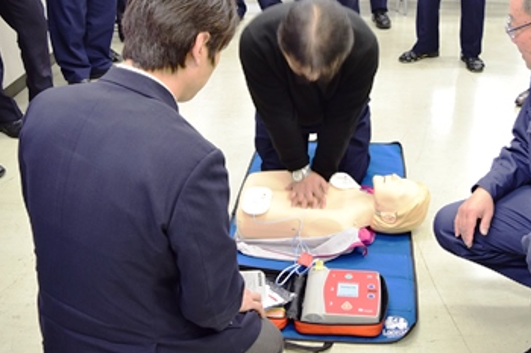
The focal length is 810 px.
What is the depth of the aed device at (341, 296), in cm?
243.6
